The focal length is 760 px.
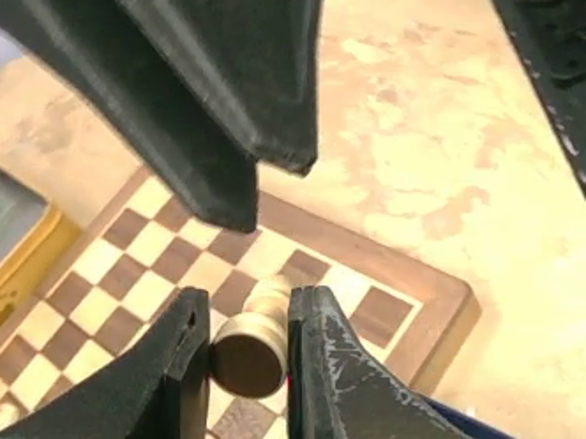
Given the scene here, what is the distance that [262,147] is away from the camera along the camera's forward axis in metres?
0.132

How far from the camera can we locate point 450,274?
0.449m

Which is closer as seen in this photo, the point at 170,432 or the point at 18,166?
the point at 170,432

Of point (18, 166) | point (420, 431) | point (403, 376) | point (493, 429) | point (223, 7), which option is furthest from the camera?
point (18, 166)

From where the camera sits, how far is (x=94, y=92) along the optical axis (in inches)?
5.97

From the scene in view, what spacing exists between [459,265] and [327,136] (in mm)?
157

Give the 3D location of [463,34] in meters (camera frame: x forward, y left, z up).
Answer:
(0.561, -0.128, 0.139)

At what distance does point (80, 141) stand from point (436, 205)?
1.164 feet

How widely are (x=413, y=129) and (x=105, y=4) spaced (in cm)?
39.1

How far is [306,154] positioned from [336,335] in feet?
0.119

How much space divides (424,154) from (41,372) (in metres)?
0.291

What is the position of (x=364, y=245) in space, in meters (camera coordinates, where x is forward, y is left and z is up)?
(0.456, -0.043, -0.015)

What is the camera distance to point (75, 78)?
0.512 ft

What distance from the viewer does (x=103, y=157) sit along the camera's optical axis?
656 millimetres

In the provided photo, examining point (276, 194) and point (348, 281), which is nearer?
point (348, 281)

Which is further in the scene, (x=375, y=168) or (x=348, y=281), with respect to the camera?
(x=375, y=168)

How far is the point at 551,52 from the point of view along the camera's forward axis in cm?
50.1

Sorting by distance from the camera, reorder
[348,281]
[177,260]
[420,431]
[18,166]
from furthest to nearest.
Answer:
[18,166] → [177,260] → [348,281] → [420,431]

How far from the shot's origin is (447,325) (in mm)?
404

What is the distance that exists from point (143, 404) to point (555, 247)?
38.1 cm

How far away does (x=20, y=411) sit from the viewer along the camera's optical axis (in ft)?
1.613

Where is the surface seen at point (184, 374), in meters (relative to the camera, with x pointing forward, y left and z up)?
(0.101, 0.014, -0.020)

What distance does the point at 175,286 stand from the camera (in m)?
0.499
